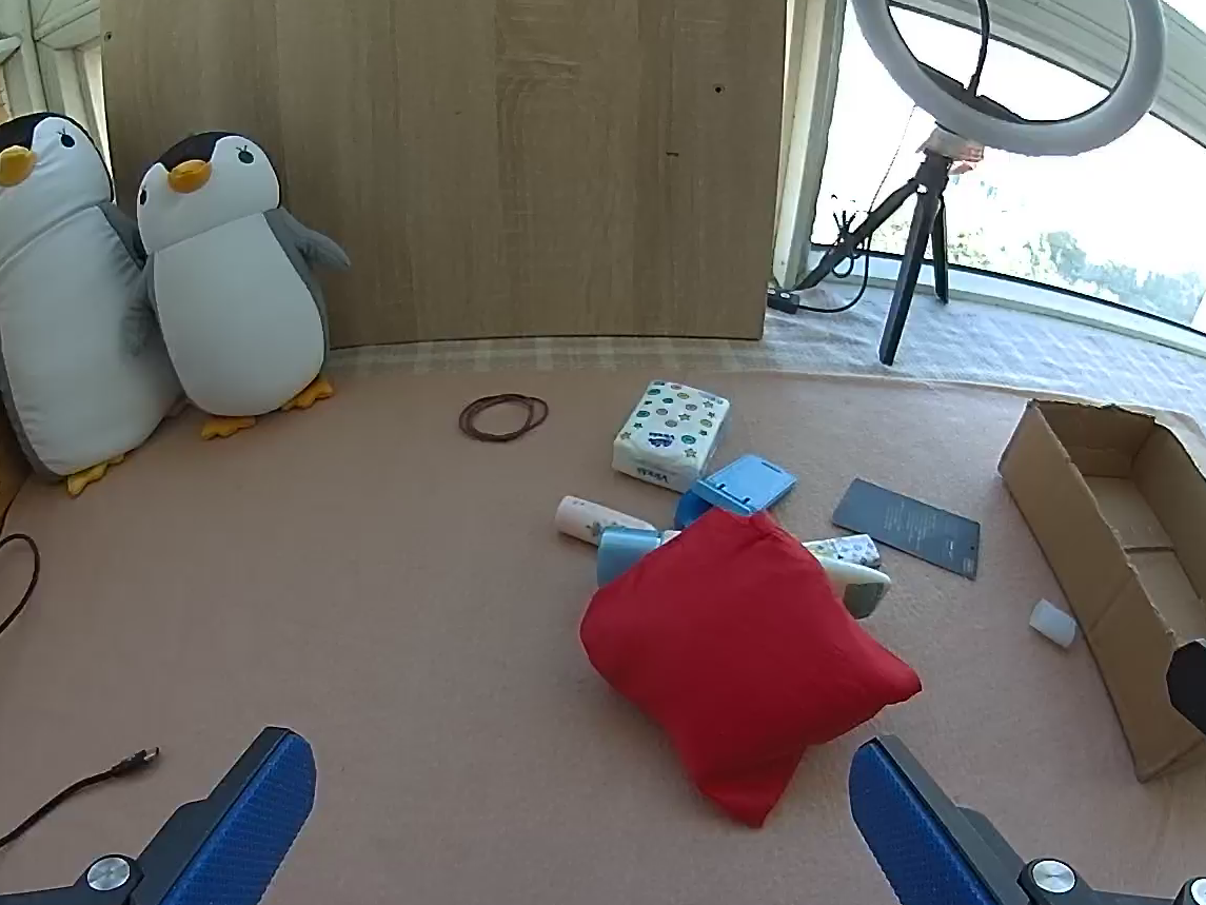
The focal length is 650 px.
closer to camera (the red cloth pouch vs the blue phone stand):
the red cloth pouch
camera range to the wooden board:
39 centimetres
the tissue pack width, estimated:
6 centimetres
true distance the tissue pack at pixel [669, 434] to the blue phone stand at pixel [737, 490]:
5 centimetres
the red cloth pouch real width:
9 centimetres
